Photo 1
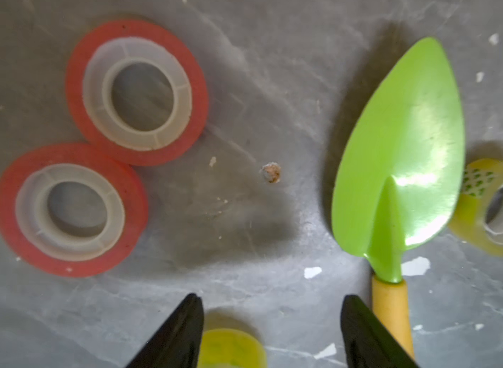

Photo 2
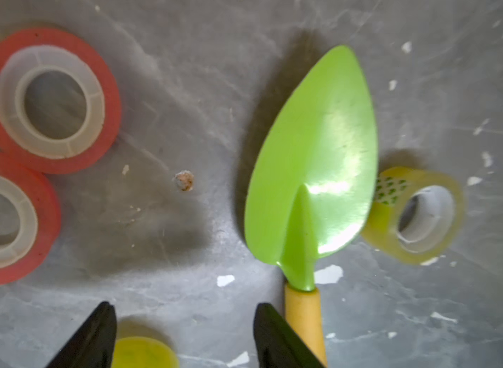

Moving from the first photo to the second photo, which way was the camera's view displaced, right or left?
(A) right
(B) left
(A)
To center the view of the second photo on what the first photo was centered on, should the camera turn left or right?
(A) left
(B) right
(A)
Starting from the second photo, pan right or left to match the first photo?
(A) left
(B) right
(A)
